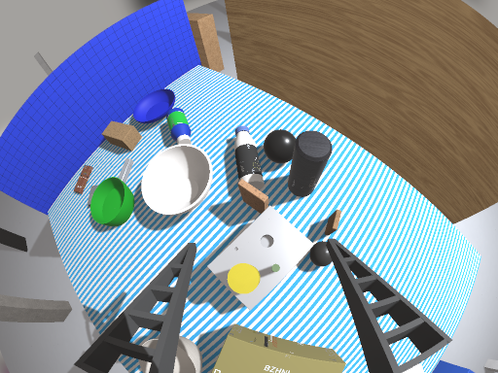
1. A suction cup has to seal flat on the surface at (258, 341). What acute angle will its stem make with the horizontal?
Approximately 1°.
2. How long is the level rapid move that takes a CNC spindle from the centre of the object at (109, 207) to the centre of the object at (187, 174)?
Approximately 18 centimeters.
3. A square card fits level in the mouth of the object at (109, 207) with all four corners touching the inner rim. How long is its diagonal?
Approximately 10 centimeters.
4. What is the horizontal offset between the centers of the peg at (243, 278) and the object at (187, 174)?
Approximately 21 centimeters.
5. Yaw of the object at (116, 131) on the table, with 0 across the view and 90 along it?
Approximately 22°.
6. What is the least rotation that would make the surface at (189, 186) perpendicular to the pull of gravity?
Approximately 0°.
